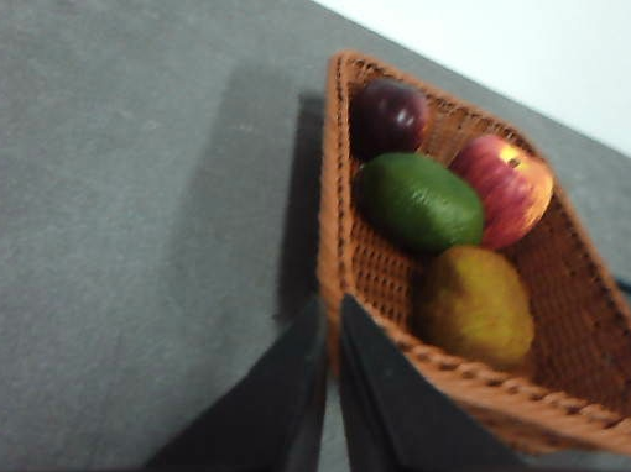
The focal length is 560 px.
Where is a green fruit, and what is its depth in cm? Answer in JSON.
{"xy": [420, 203], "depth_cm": 32.6}
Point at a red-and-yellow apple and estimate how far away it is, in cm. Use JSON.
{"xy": [504, 189], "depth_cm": 35.9}
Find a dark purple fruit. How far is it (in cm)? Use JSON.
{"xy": [389, 118], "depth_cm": 38.8}
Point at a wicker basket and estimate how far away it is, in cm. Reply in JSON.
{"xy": [343, 203], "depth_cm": 27.1}
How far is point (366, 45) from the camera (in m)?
0.668
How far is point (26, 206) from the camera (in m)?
0.259
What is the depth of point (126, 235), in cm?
27.4
